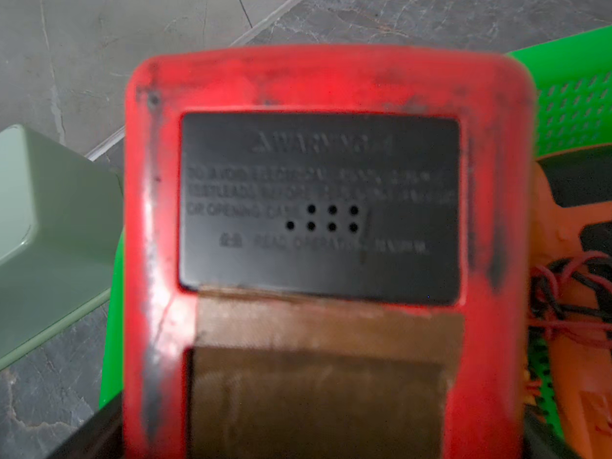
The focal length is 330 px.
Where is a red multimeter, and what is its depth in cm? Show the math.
Position in the image: (325, 195)
Endpoints: (124, 269), (526, 273)
Size in the image = sqrt((526 - 124)^2 + (273 - 269)^2) = 402 px
Actual size ≈ 7.4 cm
Distance = focal length * actual size / size in the image = 330 * 7.4 / 402 = 6.1 cm
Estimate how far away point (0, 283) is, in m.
0.220
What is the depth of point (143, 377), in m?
0.062
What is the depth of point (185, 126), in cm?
6.1
